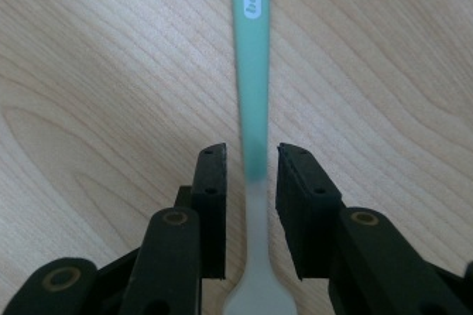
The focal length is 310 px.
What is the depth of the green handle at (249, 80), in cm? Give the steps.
True size ≈ 1.2 cm
Edge pixels: (237, 80), (267, 80)
Apparent size = 267 - 237 = 30 px
Distance from the camera = focal length × true size / apparent size = 310 × 1.2 / 30 = 12.4 cm
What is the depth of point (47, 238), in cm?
12.9
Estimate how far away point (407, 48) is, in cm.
13.1
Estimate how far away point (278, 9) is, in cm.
12.7
